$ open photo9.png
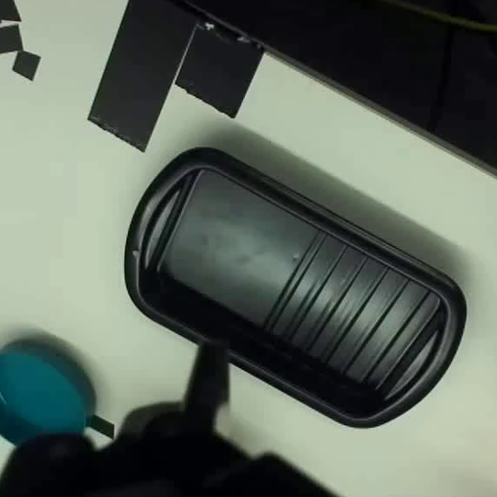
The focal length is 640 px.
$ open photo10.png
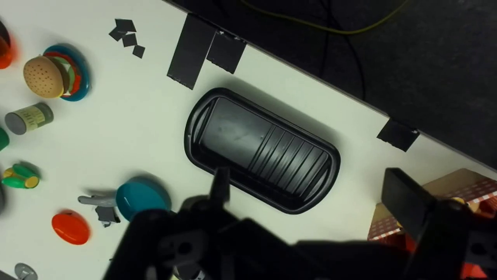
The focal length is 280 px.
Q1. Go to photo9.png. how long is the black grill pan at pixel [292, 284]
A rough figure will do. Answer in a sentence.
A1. In the real world, the longest dimension of the black grill pan at pixel [292, 284] is about 26 centimetres.

